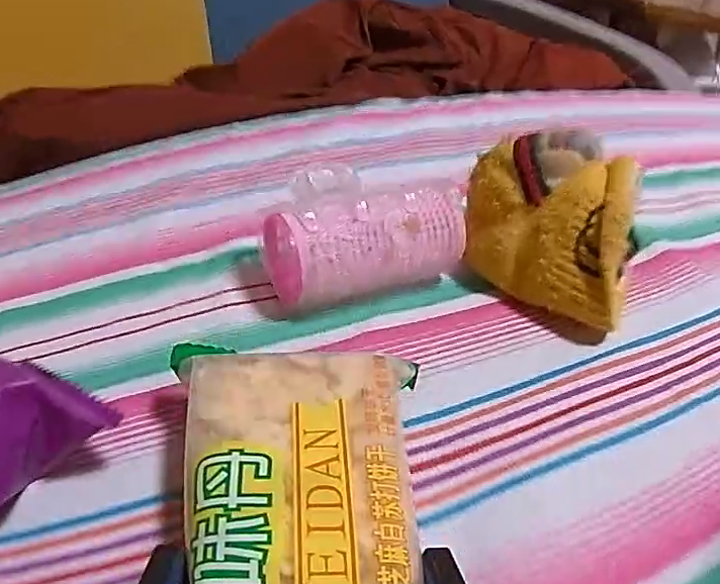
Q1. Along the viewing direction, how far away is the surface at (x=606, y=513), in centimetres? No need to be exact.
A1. Close to 14 cm.

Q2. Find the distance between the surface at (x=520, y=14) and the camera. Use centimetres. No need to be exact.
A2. It's roughly 76 cm from the lens.

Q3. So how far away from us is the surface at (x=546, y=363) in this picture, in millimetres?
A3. 192 mm or so.

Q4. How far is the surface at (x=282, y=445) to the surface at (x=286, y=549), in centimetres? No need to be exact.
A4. approx 2 cm

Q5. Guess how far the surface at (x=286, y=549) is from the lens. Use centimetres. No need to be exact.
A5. 10 cm.

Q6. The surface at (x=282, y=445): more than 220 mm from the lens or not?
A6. no

